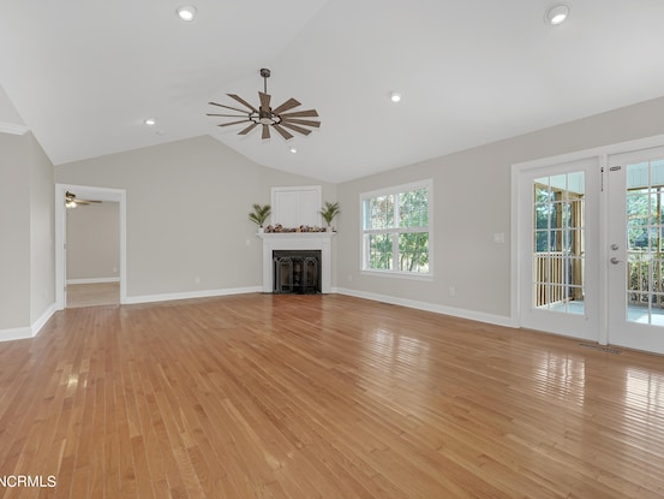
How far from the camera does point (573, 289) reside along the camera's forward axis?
379 centimetres

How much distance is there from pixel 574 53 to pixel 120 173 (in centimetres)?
662

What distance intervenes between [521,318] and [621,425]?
2.37 metres

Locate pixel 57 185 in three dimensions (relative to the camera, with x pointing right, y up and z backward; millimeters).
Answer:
(-4427, 1024, -5409)

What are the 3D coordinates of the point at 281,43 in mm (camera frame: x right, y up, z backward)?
(-530, 2165, -3531)

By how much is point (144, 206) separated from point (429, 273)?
523 cm

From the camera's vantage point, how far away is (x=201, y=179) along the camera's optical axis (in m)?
6.81

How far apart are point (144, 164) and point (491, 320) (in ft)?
20.9

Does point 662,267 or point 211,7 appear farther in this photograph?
point 662,267

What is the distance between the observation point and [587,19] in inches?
99.3

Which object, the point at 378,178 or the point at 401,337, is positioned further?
the point at 378,178

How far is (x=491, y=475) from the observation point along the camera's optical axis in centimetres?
152

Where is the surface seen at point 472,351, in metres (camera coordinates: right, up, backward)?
(1.39, -1.01, -3.31)

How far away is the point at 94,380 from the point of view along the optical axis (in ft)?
8.62

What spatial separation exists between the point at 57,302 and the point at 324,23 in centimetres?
571

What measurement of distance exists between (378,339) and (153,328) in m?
2.86

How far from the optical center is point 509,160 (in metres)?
4.29

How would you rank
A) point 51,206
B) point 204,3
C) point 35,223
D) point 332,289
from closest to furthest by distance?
1. point 204,3
2. point 35,223
3. point 51,206
4. point 332,289

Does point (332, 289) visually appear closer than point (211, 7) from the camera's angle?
No

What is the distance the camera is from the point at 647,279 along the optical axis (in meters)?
3.28

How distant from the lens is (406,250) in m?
5.97

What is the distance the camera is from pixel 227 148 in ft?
23.4

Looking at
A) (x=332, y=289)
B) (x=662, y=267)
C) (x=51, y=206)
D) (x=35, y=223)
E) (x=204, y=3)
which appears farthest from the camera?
(x=332, y=289)
